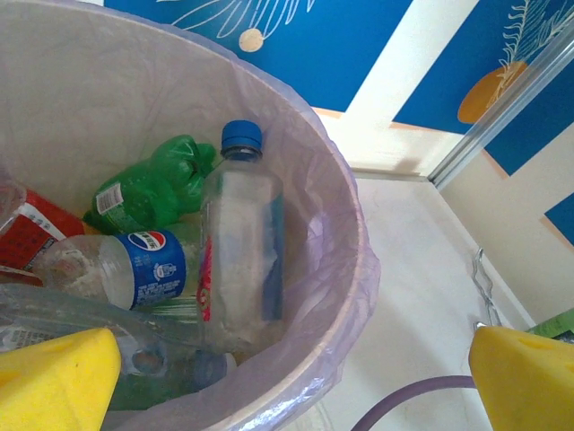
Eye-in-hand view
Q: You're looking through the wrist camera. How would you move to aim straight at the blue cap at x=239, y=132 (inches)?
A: left by 1.5, up by 0.6
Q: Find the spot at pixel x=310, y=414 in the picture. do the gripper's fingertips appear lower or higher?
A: higher
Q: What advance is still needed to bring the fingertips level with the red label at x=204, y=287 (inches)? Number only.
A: 4.2
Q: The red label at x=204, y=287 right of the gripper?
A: nope
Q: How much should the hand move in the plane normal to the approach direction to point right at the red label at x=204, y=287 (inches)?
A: left by 2.1, down by 2.5
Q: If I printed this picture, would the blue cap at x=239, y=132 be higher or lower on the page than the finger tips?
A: higher
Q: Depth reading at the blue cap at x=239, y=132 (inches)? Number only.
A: 10.2
